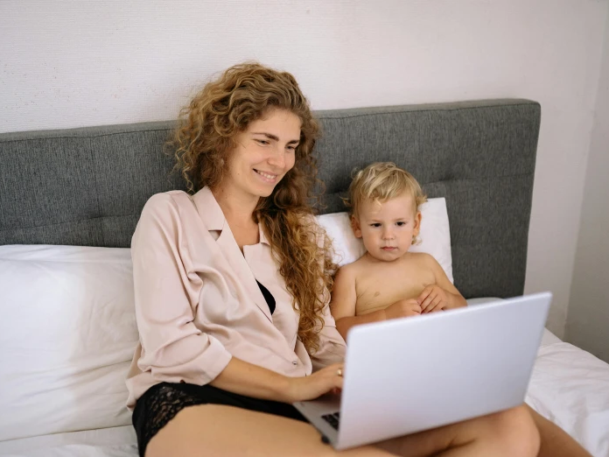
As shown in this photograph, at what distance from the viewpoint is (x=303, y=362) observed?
1.54 metres

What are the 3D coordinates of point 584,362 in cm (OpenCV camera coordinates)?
(80, 38, 174)

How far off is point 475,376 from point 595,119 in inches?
62.5

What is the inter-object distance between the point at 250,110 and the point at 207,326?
0.53m

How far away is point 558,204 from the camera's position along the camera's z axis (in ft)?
7.79

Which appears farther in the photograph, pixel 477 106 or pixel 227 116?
pixel 477 106

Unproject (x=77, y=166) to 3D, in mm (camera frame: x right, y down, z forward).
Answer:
(-586, -159, 1572)

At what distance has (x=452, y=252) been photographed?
2.03m

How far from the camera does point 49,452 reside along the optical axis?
1324 mm

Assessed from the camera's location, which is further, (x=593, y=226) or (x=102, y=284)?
(x=593, y=226)

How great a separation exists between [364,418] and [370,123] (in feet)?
3.40

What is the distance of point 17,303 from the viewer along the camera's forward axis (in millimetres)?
1414

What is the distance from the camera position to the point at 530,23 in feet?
6.94

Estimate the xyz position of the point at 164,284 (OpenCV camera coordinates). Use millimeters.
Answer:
(-306, 123, 1329)

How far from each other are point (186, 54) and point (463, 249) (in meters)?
1.08

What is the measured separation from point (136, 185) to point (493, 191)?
3.79ft

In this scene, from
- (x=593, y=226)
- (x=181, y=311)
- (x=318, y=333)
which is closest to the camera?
(x=181, y=311)

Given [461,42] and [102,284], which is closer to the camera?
[102,284]

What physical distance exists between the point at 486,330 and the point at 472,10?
1.37m

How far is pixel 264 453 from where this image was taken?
3.59 ft

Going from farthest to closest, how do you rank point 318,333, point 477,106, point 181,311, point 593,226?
point 593,226 → point 477,106 → point 318,333 → point 181,311

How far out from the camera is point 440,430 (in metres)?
1.27

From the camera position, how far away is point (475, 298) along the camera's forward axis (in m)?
2.10
